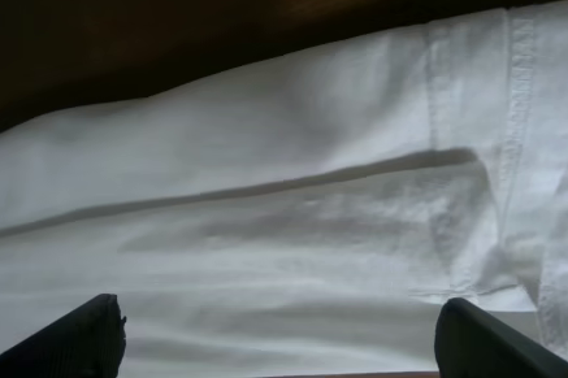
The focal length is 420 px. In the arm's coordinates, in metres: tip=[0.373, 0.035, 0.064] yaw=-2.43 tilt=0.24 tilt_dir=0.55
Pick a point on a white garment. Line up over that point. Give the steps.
White garment: at (345, 185)
Spot straight below the gripper: (319, 203)
Gap right in the picture ≈ 0.009 m
Gap up in the picture ≈ 0.007 m
Picture right, in the arm's axes = (cos(yaw), sin(yaw)) = (cos(-2.43), sin(-2.43)) = (-0.757, -0.653)
Picture up, in the arm's axes = (-sin(yaw), cos(yaw)) = (0.653, -0.757)
Move = gap right × picture right + gap up × picture up = 0.009 × (-0.757, -0.653) + 0.007 × (0.653, -0.757) = (-0.002, -0.011) m
Goal = tip + move = (0.373, 0.035) + (-0.002, -0.011) = (0.371, 0.024) m
Distance to move = √((-0.002)² + (-0.011)²) = 0.011 m
Already lined up (within 0.02 m)? 0.011 < 0.02, so yes
